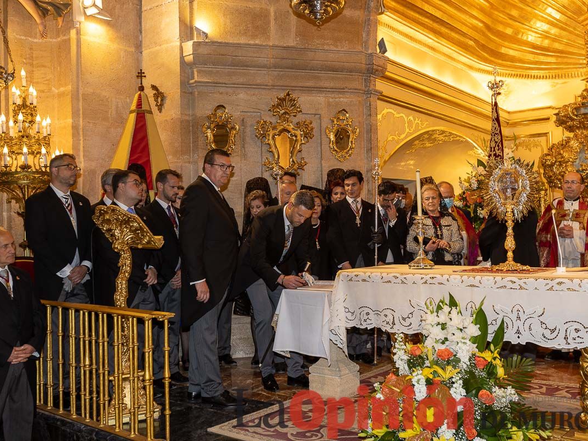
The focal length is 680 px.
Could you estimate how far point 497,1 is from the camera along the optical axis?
1341 centimetres

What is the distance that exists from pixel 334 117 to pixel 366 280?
369 centimetres

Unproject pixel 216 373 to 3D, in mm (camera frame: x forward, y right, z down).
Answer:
(4989, -565, 1120)

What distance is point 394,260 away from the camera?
675cm

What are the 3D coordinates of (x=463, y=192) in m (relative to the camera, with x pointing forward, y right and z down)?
(8.15, 2.02, -0.33)

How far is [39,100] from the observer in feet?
24.4

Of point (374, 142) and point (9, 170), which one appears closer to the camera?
point (9, 170)

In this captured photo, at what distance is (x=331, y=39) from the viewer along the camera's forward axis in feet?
26.2

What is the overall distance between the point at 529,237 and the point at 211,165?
313 centimetres

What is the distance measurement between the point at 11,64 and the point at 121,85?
117 centimetres

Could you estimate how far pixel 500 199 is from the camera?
4.52 metres

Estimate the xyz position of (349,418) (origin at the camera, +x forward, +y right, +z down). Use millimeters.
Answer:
(4549, 371, 1318)

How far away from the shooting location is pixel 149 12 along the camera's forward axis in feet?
25.5

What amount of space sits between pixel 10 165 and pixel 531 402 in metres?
4.96

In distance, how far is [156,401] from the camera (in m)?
5.11

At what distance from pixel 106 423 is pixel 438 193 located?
3.54 metres

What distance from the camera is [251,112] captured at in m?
7.60

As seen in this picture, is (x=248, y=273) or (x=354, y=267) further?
(x=354, y=267)

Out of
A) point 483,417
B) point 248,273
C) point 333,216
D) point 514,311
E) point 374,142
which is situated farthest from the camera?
point 374,142

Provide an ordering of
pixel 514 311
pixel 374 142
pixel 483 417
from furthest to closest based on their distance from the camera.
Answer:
pixel 374 142 > pixel 514 311 > pixel 483 417

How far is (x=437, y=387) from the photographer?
2.70m

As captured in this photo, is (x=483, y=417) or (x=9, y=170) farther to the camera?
(x=9, y=170)

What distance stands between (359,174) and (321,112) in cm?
163
